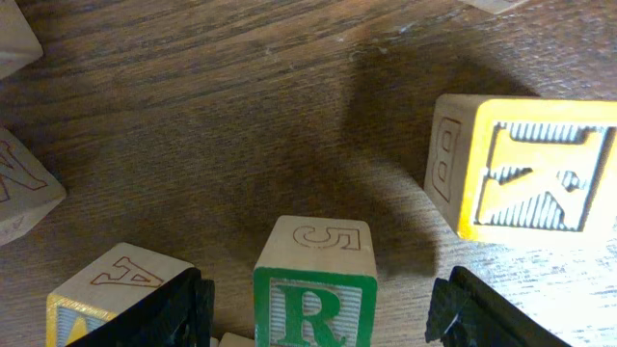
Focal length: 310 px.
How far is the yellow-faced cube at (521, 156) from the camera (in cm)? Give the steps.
True size ≈ 3.0 cm
Opposite edges: (518, 242), (524, 98)
Size in the image = √((524 − 518)² + (242 − 98)²) = 144 px
Depth = focal length × true size ÷ size in the image = 310 × 3.0 ÷ 144 = 6.5 cm
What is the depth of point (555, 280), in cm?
10.0
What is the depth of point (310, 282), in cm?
7.6
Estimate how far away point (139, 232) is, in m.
0.112
